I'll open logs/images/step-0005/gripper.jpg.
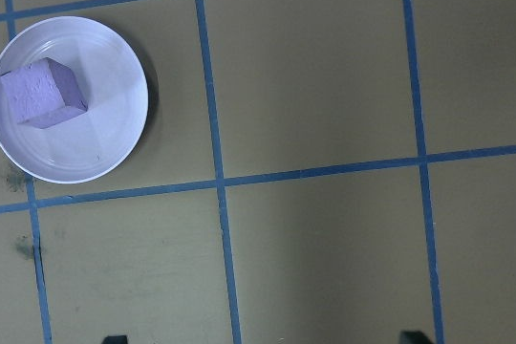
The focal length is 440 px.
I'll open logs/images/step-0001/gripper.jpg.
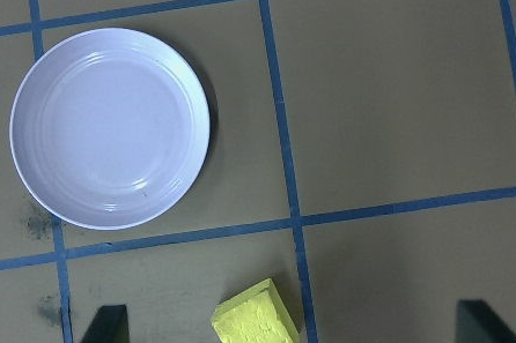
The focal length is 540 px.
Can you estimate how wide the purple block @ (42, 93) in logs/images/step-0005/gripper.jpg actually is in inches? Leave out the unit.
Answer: 3.3
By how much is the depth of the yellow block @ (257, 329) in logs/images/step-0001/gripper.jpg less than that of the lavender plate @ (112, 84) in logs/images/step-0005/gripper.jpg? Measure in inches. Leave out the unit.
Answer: 2.9
